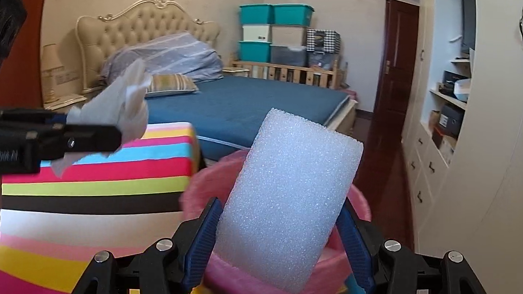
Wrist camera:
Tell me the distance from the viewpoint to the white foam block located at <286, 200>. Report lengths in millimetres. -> It's roughly 99 mm from the lens.
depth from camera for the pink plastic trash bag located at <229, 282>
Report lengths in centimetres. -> About 18.1 cm.
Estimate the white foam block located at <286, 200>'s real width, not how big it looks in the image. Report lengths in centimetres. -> It measures about 5.1 cm.
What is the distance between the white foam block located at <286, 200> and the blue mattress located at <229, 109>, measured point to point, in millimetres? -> Roughly 1133 mm.
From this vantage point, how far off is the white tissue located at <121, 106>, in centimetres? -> It's about 12.4 cm away.
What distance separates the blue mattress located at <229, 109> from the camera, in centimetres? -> About 117.8 cm from the camera.
